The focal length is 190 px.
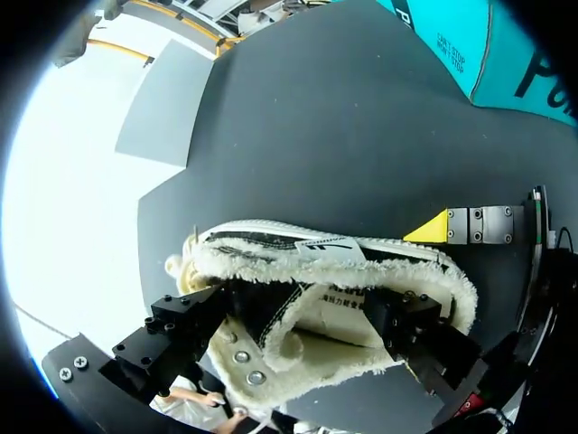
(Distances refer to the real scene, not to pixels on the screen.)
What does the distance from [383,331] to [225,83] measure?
0.391 metres

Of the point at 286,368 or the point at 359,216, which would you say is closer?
the point at 286,368

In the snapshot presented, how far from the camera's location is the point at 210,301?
84 mm

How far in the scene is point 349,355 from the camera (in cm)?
9.4

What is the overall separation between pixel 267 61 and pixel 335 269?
11.84 inches

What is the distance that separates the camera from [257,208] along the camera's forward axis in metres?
0.198

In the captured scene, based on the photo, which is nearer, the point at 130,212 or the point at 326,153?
the point at 326,153

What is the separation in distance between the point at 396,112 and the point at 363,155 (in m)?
0.053

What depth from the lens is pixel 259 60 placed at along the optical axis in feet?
0.727

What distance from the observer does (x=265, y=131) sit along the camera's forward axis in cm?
20.0

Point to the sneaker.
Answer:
(334,262)

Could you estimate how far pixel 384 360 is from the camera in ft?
0.262

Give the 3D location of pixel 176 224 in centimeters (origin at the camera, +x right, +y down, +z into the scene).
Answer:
(-21.0, 0.4, 29.5)

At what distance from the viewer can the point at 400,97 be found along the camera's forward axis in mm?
125

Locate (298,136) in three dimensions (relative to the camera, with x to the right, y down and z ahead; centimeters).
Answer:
(0.4, -8.6, 17.8)

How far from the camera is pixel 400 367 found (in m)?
0.112

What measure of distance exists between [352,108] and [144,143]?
0.292 meters

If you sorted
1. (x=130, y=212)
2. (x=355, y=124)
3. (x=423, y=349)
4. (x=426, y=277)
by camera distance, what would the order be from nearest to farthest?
1. (x=423, y=349)
2. (x=426, y=277)
3. (x=355, y=124)
4. (x=130, y=212)
